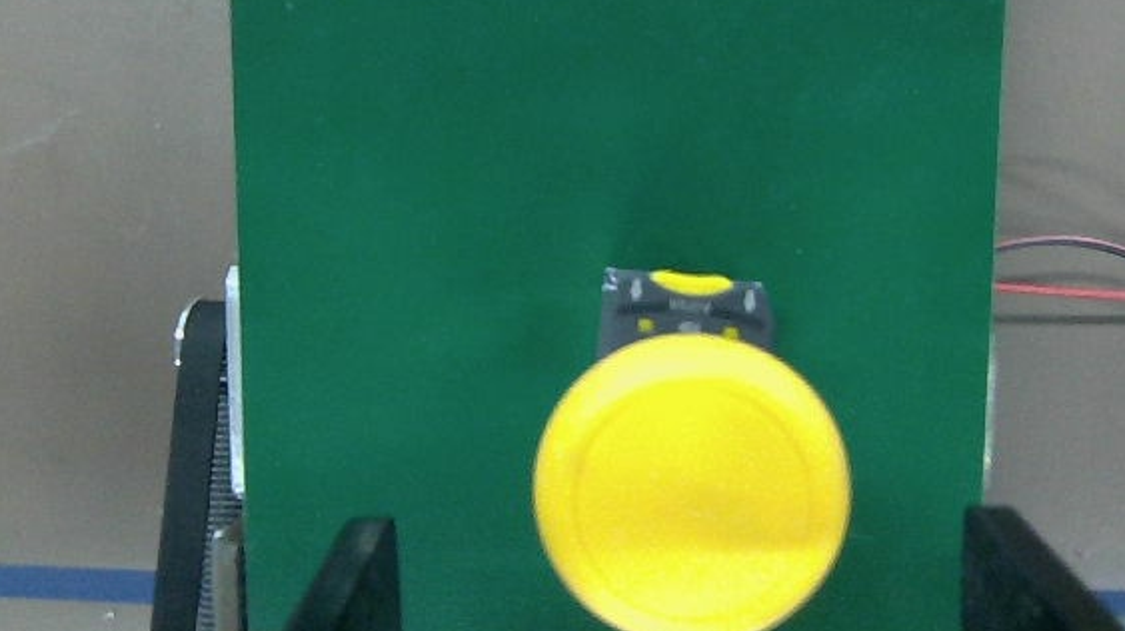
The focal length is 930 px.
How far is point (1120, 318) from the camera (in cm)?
25.2
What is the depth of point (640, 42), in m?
0.18
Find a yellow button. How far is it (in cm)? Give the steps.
Position in the image: (694, 494)
Endpoints: (580, 380), (802, 602)
Size in the image = sqrt((802 - 580)^2 + (602 - 380)^2) = 314 px
Actual size: about 4.7 cm
Distance = focal length * actual size / size in the image = 930 * 4.7 / 314 = 13.9 cm
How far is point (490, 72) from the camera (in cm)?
17.8
